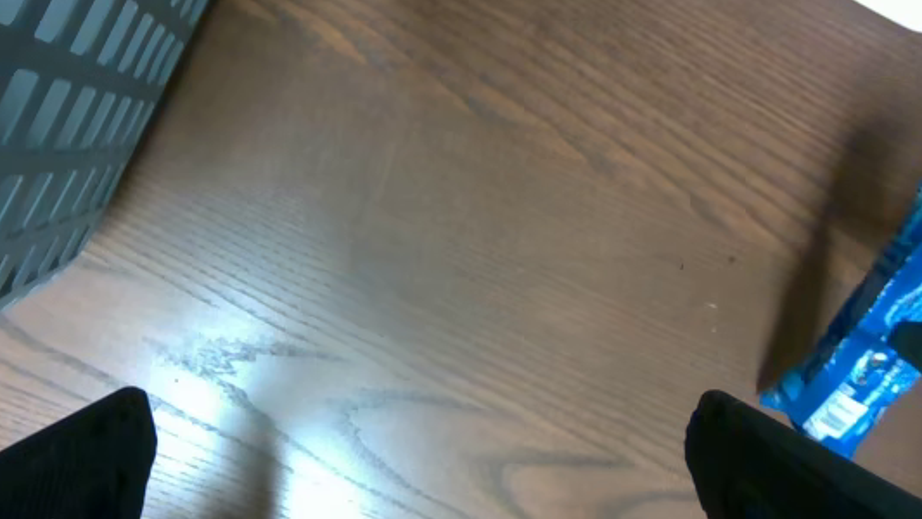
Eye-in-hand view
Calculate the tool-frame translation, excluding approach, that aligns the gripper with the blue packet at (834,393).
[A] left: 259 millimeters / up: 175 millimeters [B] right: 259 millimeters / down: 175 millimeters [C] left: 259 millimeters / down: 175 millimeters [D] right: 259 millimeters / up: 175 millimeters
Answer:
B
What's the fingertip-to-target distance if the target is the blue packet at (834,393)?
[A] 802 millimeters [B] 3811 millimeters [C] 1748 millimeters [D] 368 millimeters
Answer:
D
